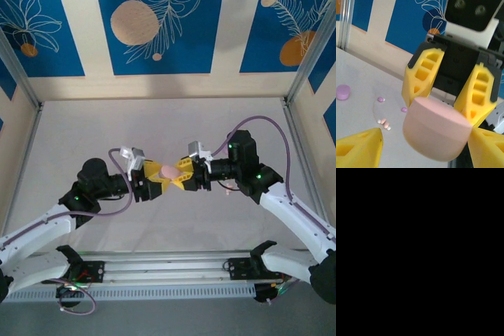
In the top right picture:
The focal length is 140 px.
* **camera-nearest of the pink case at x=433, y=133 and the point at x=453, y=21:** The pink case at x=433, y=133
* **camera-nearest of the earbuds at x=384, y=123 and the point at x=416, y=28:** The earbuds at x=384, y=123
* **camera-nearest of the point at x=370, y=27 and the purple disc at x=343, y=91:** The purple disc at x=343, y=91
